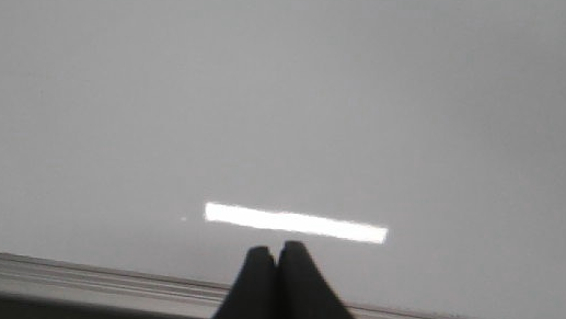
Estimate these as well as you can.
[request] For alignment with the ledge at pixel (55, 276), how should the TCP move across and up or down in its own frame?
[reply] 105 millimeters left; 81 millimeters down
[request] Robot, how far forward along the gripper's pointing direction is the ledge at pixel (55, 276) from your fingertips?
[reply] 121 millimeters
